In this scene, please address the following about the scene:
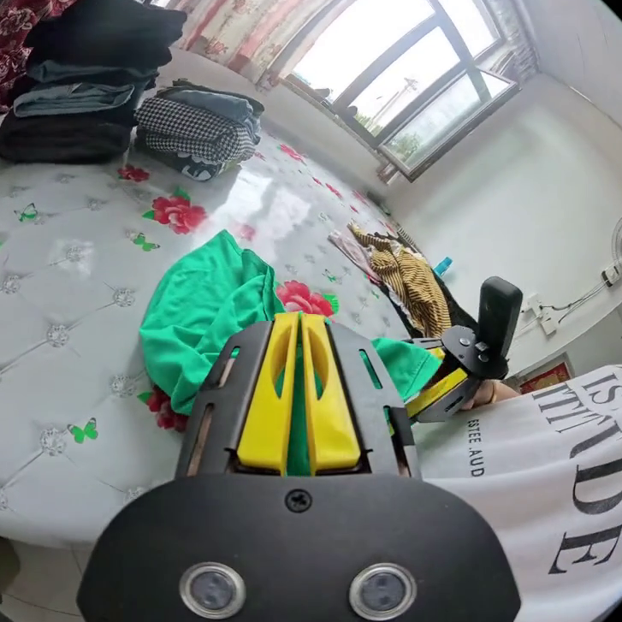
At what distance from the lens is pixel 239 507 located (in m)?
0.04

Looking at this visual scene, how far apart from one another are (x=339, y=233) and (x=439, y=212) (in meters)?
1.59

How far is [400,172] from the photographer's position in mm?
1834

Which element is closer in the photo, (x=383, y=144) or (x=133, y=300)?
(x=133, y=300)

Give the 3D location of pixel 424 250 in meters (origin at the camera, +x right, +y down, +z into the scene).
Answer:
(1.061, -0.566, 2.066)

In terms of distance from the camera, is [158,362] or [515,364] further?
[515,364]

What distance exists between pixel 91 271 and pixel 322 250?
2.203ft

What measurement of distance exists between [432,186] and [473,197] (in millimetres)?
428

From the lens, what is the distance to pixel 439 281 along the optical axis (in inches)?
43.83

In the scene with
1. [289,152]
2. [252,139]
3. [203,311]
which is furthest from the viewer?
[289,152]

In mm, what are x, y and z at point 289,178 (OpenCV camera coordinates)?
(-99, -635, 1052)

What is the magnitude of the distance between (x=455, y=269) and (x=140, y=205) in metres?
2.16

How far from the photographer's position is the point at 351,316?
0.68m

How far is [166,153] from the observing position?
1.680 feet

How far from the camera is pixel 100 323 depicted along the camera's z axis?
255mm

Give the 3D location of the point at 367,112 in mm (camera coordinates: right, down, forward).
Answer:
(531, -1819, 1739)

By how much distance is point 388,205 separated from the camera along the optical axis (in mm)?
2342

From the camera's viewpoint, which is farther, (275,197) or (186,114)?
(275,197)

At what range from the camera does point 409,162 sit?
183.9 cm

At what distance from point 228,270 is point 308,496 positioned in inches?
17.83

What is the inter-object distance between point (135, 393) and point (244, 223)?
49.5 centimetres

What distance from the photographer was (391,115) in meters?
1.78

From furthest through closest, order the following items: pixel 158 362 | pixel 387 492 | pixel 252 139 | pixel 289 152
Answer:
pixel 289 152 → pixel 252 139 → pixel 158 362 → pixel 387 492
